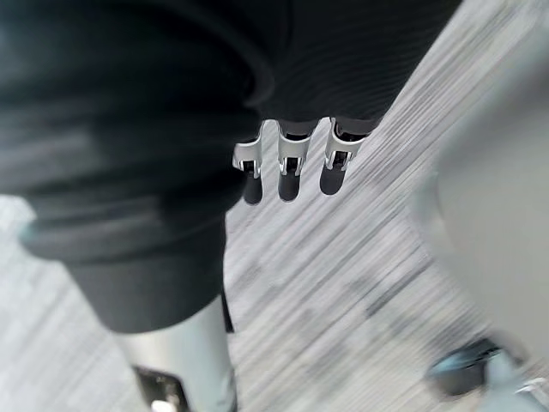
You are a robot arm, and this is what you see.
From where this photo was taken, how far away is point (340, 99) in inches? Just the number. 3.3
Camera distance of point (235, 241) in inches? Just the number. 24.1
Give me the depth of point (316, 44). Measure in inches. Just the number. 2.4
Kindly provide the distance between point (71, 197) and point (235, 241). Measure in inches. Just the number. 22.4
